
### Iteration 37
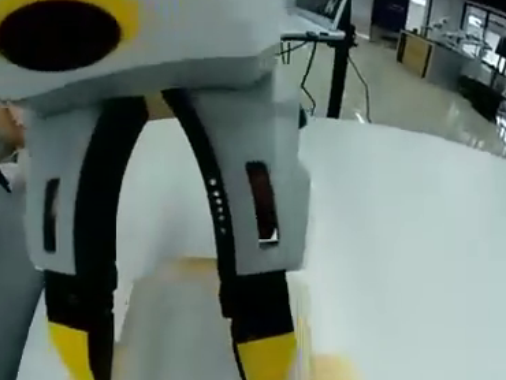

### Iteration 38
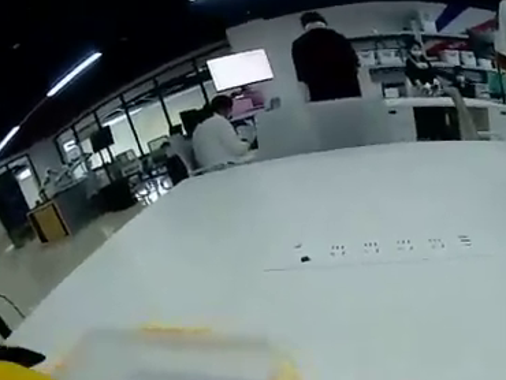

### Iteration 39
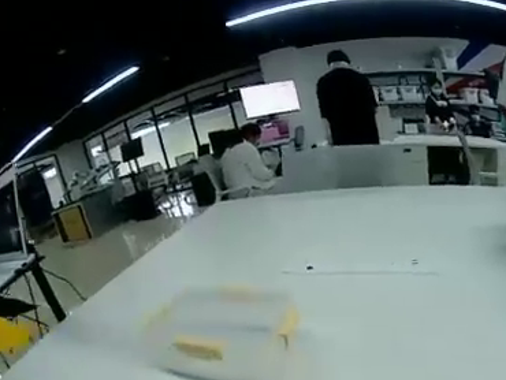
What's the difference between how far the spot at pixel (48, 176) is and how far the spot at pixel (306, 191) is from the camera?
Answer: 4.025 meters
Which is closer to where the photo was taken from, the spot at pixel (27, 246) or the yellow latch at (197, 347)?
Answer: the yellow latch at (197, 347)
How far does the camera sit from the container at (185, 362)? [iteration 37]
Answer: 0.184 meters
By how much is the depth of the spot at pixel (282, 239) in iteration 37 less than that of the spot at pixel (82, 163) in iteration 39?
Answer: 5.565 meters
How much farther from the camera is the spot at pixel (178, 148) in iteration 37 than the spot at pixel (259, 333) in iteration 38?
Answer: 0.177 meters
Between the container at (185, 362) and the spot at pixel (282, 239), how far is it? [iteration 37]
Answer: 0.161 meters
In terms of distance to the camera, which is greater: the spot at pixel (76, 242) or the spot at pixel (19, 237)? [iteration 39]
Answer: the spot at pixel (76, 242)
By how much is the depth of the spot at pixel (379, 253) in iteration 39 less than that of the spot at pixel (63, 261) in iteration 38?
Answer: 2.355 meters
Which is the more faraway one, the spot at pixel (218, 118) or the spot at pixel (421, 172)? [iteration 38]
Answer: the spot at pixel (218, 118)
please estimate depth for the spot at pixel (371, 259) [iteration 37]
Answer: 0.269 meters
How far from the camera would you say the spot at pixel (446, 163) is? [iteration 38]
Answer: 0.559 meters
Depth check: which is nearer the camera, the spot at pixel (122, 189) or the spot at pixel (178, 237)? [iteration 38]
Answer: the spot at pixel (178, 237)
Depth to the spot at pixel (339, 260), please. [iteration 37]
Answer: 0.267 meters
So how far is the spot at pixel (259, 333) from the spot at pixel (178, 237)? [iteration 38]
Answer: 0.325 meters
